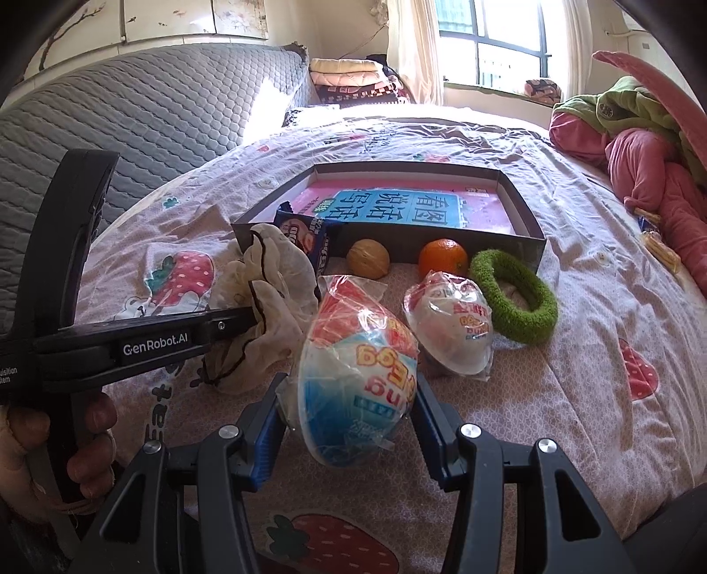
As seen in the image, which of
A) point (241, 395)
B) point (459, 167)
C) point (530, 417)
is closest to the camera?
point (530, 417)

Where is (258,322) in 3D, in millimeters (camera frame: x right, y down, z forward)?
(-56, 8, 158)

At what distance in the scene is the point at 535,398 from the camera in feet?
0.423

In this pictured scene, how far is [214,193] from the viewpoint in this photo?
442 mm

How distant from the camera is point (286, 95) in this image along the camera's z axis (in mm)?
1131

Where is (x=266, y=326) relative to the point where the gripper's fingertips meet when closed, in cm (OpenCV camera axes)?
(-4.9, -2.6, 2.0)

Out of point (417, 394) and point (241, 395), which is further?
point (241, 395)

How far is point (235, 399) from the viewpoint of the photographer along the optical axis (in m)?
0.152

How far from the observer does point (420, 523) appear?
10.0 cm

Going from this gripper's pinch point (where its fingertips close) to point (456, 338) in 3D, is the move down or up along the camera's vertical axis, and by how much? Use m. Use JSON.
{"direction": "up", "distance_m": 0.022}

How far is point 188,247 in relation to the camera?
0.955ft

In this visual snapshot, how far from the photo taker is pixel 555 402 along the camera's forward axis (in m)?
0.122

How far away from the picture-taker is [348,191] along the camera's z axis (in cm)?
36.8

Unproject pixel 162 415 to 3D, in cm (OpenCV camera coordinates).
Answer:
(-13.6, 7.7, 15.0)

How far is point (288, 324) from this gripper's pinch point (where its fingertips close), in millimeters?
49

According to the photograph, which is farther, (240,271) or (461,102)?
(461,102)

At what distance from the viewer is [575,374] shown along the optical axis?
0.129 m

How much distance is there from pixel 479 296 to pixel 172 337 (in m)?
0.151

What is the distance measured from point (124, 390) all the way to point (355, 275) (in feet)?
0.734

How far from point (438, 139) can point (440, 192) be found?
0.390 meters

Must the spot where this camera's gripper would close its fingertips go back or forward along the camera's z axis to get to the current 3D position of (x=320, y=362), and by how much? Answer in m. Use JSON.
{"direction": "back", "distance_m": 0.042}

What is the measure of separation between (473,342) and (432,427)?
2.33 inches

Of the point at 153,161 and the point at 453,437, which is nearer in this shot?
the point at 453,437

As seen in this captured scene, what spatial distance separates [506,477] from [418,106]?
1.714 m

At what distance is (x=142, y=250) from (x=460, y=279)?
39.2cm

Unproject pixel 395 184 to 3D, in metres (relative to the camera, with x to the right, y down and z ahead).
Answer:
(0.066, -0.184, 0.368)

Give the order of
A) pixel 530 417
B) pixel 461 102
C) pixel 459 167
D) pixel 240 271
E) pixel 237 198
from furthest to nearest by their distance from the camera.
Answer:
pixel 461 102
pixel 237 198
pixel 459 167
pixel 240 271
pixel 530 417
